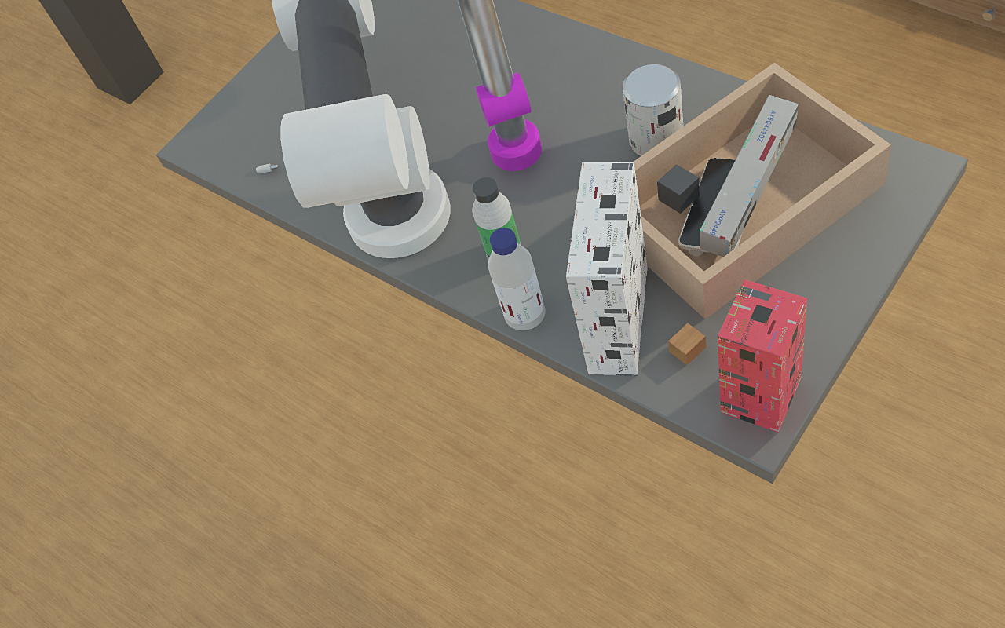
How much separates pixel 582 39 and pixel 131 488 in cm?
145.5

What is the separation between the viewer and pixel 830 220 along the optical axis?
1.411 metres

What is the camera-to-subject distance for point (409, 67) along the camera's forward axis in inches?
67.41

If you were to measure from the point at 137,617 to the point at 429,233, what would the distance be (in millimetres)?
1263

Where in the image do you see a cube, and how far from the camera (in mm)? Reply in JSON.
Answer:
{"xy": [678, 188], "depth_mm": 1409}

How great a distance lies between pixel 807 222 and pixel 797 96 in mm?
190

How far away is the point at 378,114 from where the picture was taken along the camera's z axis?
48.45 inches

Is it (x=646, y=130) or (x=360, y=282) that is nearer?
(x=646, y=130)

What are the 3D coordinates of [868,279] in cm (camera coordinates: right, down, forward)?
(44.0, -4.1, 136.7)

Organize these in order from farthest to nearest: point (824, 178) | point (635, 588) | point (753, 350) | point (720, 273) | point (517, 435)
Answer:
point (517, 435) → point (635, 588) → point (824, 178) → point (720, 273) → point (753, 350)

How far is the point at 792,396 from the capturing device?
4.245 feet

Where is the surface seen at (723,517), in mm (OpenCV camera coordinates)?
(428, 395, 2201)

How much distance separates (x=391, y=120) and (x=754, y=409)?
1.689 feet

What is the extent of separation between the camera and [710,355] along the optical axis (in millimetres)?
1349

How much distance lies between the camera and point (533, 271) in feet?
4.419

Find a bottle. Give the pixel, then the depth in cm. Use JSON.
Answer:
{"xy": [491, 211], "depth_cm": 139.0}

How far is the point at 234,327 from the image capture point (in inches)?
105.16

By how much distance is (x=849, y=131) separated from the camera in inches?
55.59
